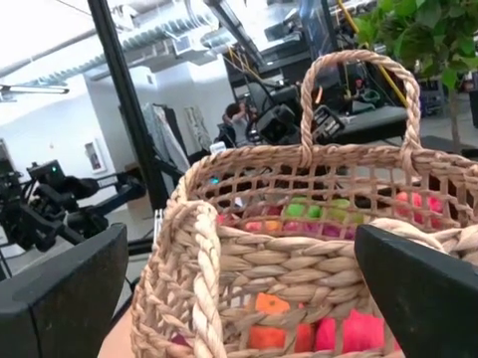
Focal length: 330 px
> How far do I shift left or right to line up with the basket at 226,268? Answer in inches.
Looks like 0.2in left.
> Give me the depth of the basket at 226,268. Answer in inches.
Its depth is about 6.8in.
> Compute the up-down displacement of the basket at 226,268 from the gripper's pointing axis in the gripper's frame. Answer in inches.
Roughly 2.0in down.
